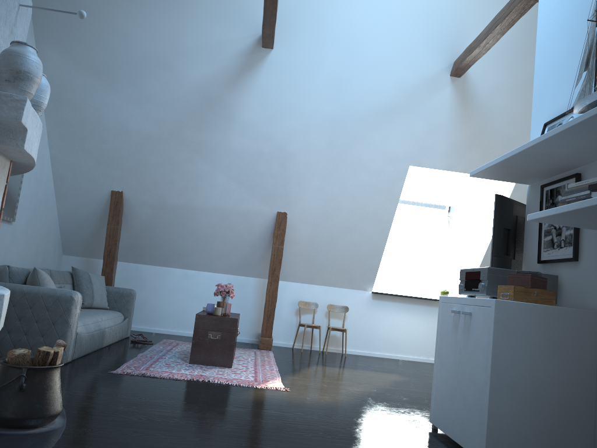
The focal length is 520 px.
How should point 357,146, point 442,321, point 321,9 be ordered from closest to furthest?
point 442,321, point 321,9, point 357,146

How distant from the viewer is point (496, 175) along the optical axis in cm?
374

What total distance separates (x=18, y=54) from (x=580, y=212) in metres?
2.84

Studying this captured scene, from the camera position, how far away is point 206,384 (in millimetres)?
4204

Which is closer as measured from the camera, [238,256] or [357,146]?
[357,146]

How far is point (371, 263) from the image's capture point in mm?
7526

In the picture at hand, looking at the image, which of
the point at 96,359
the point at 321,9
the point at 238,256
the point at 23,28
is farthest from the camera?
the point at 238,256

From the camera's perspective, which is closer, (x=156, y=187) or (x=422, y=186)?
(x=156, y=187)

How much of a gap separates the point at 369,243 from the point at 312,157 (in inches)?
62.5

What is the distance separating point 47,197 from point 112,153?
1.05 m

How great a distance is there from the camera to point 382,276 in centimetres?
2405

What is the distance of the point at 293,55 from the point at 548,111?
3031 mm

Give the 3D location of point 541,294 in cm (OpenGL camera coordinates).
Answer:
(142, -41, -303)

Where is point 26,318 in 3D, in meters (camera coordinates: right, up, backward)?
(-2.26, -0.79, -4.30)

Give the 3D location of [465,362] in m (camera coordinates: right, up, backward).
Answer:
(1.03, -0.85, -3.18)

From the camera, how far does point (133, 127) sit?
6.38 meters

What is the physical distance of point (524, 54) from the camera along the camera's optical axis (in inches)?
231

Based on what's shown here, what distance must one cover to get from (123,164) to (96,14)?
71.6 inches

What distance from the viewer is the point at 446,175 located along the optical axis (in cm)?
694

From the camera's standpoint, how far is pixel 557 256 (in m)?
3.40

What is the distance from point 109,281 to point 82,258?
2.87 feet

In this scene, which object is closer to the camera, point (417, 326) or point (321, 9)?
point (321, 9)

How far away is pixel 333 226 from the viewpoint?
23.5ft
